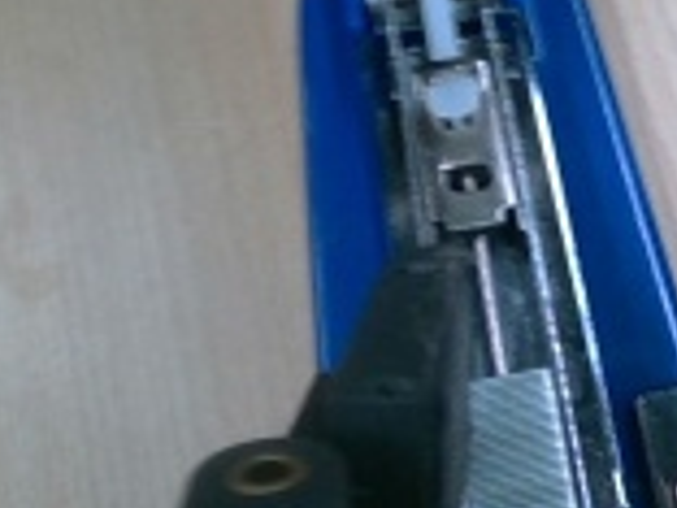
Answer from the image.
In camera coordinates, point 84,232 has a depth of 6.8 inches.
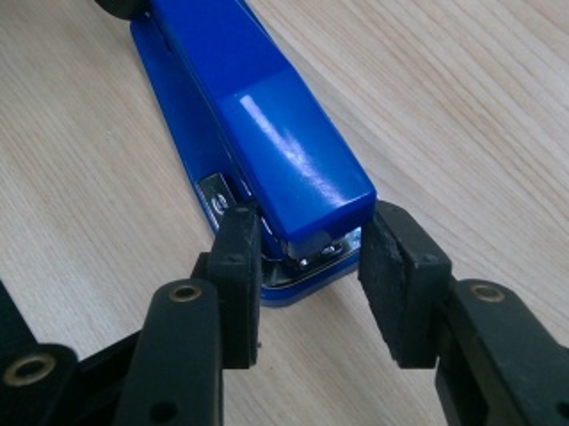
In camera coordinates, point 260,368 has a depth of 5.1 inches.
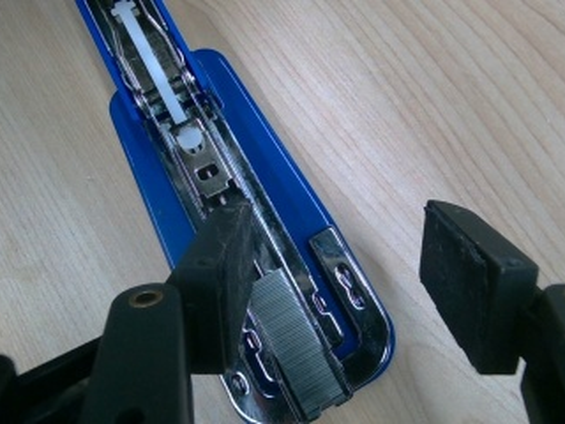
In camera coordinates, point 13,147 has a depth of 6.1 inches.
